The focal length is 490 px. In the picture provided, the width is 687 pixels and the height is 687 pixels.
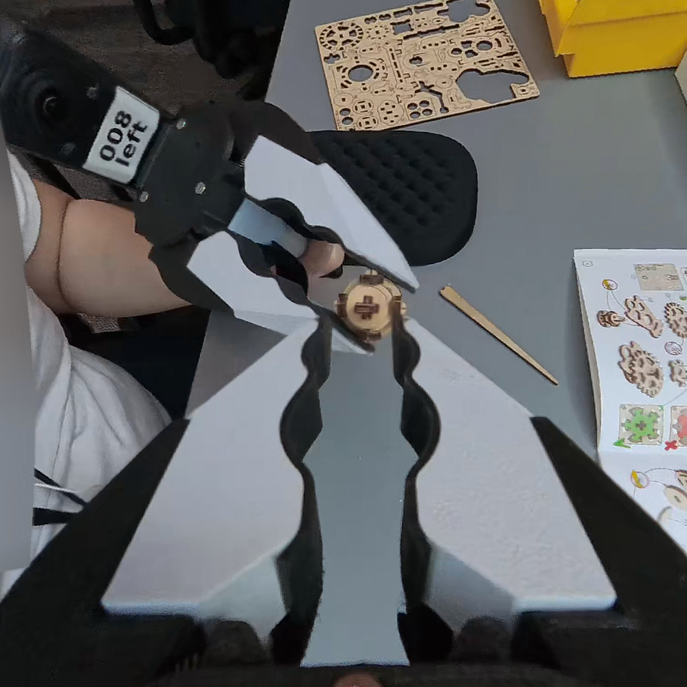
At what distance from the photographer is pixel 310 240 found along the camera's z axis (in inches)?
10.93

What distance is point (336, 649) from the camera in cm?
26.6

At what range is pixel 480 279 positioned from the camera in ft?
1.180

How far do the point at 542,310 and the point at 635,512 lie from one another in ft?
0.952

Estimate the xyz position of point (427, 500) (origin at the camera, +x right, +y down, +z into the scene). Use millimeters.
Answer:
(14, 25, 76)

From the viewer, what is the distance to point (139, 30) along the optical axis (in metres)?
1.878

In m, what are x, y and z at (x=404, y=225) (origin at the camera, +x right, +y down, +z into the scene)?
(0.048, -0.087, 0.369)

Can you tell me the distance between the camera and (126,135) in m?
0.239

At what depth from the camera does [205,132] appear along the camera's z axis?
237 millimetres

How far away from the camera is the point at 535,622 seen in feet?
0.194

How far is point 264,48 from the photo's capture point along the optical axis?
123.0 cm

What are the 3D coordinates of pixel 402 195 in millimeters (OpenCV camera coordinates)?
(47, -113, 382)

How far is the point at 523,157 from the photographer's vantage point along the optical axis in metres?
0.407
